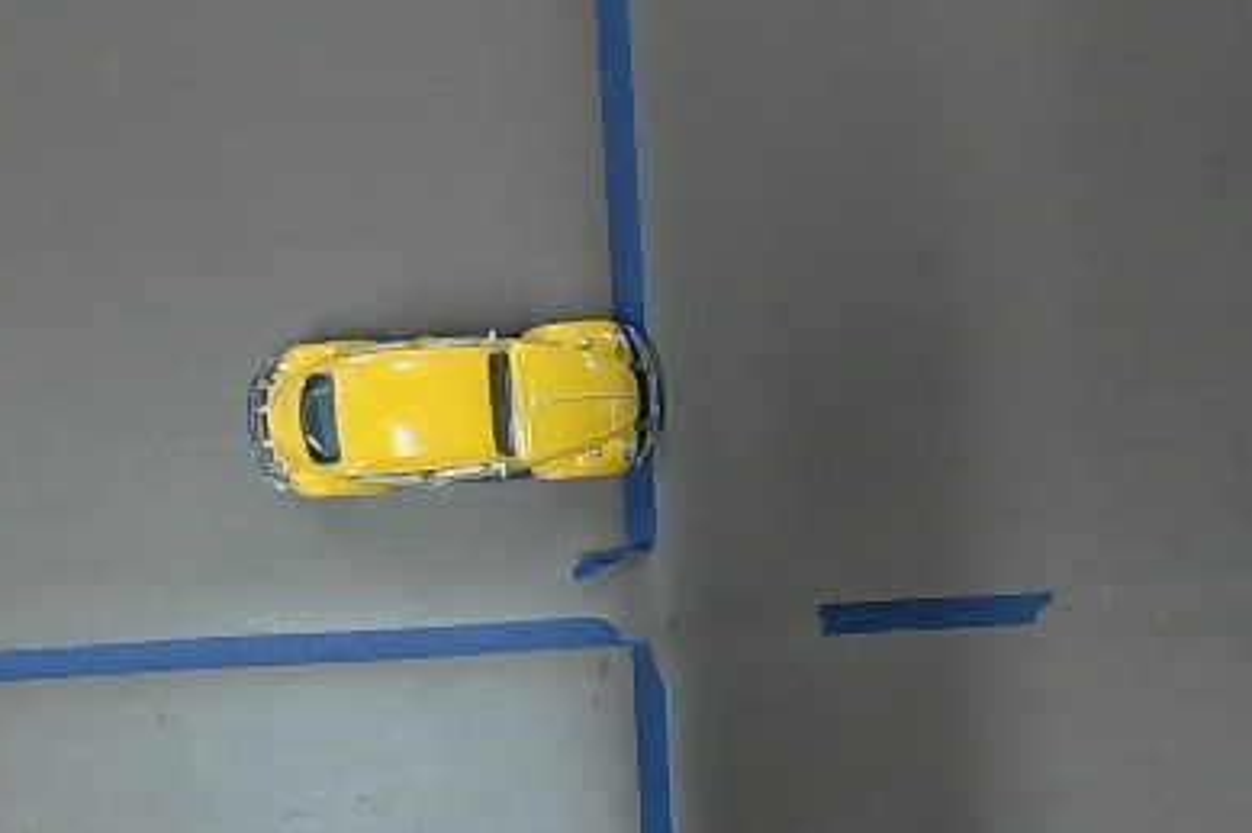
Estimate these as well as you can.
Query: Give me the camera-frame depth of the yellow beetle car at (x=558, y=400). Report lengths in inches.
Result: 17.6
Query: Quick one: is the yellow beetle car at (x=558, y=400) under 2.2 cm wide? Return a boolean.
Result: false
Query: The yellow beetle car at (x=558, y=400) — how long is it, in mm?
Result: 129
